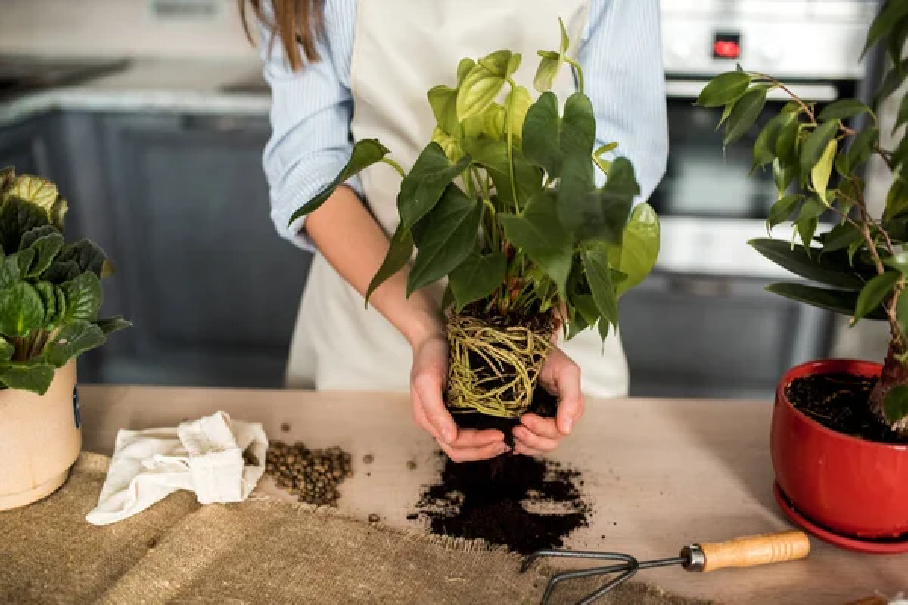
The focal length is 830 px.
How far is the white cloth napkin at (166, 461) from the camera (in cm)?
82.8
